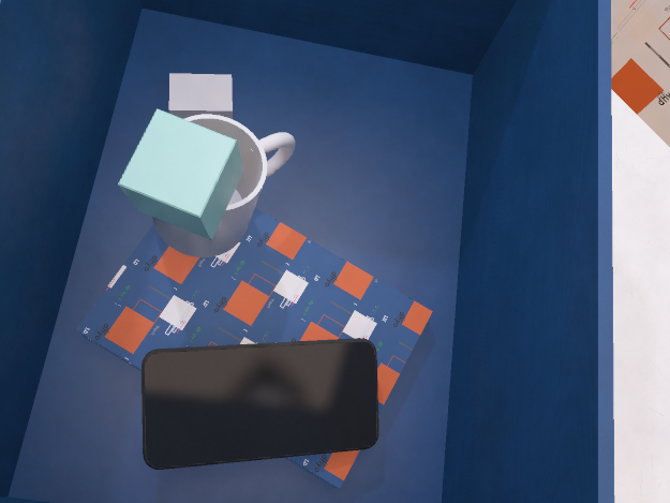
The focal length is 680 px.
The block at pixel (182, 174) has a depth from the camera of 36.5 centimeters.
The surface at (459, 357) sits 49.5 centimeters from the camera.
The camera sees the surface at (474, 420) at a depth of 44.0 centimeters.
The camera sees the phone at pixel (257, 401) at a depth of 43.9 centimeters.
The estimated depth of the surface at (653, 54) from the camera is 89.6 centimeters.
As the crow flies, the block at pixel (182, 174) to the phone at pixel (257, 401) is 15.9 centimeters.
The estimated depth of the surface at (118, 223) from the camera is 50.8 centimeters.
